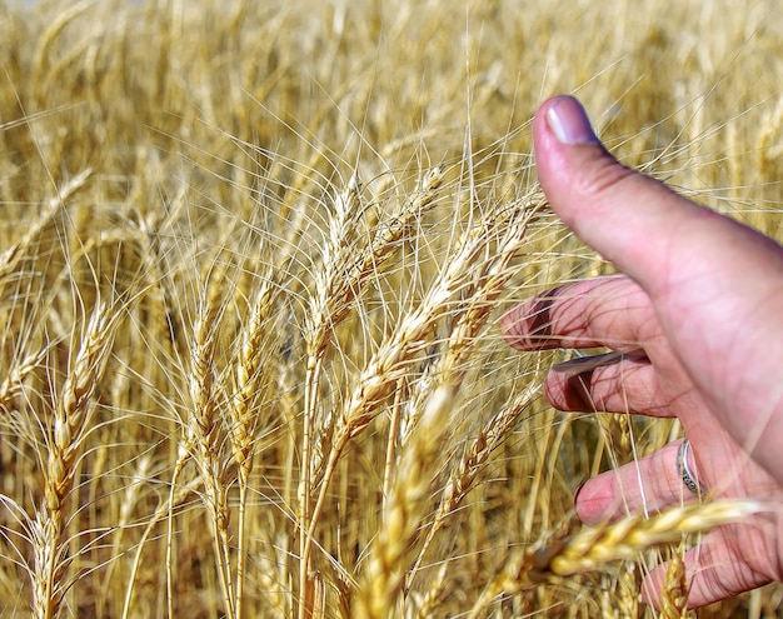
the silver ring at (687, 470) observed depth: 0.42 meters
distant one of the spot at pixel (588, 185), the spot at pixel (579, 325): the spot at pixel (579, 325)
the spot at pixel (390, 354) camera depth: 0.34 meters
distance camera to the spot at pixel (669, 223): 0.33 meters
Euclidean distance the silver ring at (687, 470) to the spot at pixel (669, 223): 0.12 meters
